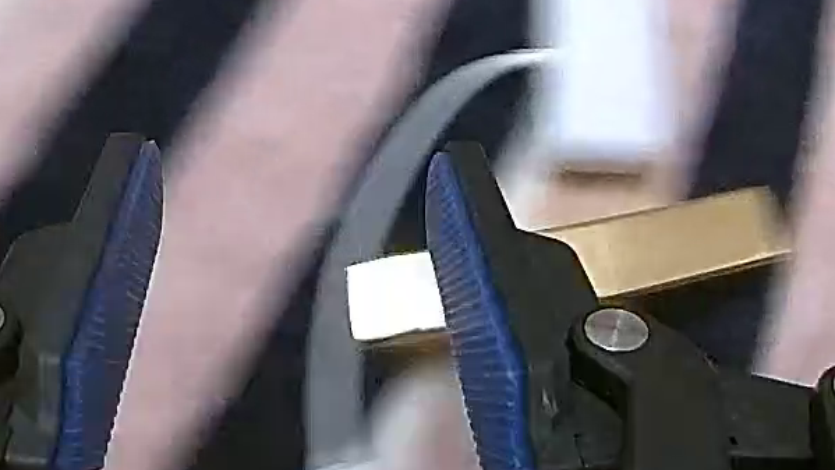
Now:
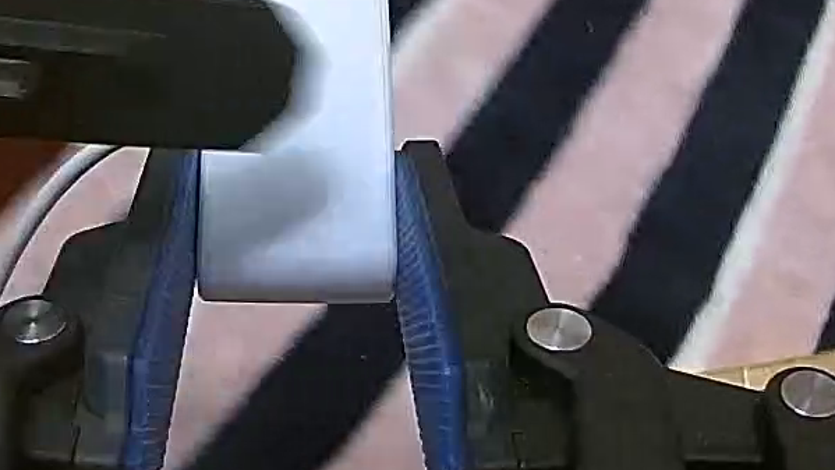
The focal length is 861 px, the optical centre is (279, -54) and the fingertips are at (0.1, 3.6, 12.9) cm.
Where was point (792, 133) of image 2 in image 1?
out of view
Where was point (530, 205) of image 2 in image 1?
[283, 14]
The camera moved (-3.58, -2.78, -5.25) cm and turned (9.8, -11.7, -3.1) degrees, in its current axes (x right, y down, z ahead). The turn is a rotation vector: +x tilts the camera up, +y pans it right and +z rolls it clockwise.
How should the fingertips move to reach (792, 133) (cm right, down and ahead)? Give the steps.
In image 1: out of view, so can't triangulate
Depth ≈ 25.2 cm
Right of the camera ≈ 17.6 cm
Down from the camera ≈ 6.4 cm
From the fingertips = (right, down, depth) − fingertips = (17.6, 6.4, 25.2) − (0.1, 3.6, 12.9) = (17.5, 2.8, 12.3) cm
Between the fingers? no
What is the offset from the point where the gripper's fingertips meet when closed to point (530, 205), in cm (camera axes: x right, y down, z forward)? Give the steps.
In image 1: (283, 14)
Lens distortion: too large to triangulate
Depth ≈ 25.4 cm
Right of the camera ≈ 7.9 cm
Down from the camera ≈ 8.1 cm
From the fingertips = (right, down, depth) − fingertips = (7.9, 8.1, 25.4) − (0.1, 3.6, 12.9) = (7.8, 4.5, 12.5) cm
Between the fingers? no
